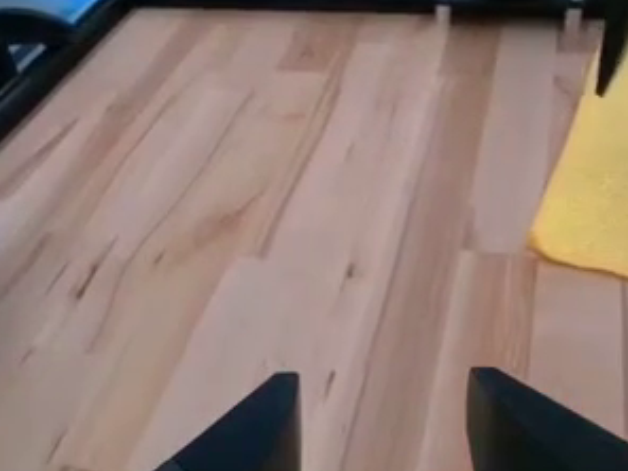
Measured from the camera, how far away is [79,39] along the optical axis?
24.64 inches

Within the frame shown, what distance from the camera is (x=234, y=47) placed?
61.1 cm

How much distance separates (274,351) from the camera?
1.168 ft

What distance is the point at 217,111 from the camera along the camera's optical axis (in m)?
0.537

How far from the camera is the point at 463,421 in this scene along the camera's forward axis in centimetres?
31.3

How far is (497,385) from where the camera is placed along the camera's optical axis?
98 mm

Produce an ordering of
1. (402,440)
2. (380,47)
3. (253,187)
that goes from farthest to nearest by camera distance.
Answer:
(380,47)
(253,187)
(402,440)

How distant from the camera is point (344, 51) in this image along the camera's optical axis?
584 millimetres

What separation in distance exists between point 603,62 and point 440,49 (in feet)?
0.804

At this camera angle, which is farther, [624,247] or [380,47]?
[380,47]

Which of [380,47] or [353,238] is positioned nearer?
[353,238]

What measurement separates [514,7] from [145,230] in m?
0.359

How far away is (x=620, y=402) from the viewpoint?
1.022 feet

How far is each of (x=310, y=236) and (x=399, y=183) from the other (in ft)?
0.241

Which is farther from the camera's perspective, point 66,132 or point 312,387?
point 66,132

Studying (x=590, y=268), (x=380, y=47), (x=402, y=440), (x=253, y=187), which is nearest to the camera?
(x=402, y=440)

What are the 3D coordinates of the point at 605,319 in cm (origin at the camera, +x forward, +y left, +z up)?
(34.9, -14.9, -4.3)

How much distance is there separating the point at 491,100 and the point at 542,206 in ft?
0.403

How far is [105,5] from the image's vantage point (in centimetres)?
66.7

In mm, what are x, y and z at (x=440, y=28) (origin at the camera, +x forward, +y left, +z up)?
(598, -108, 176)

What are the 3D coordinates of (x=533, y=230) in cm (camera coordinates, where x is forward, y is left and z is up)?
(40.1, -12.8, 0.3)

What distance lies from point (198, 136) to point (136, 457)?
0.265 m

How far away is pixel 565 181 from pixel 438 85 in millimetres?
141
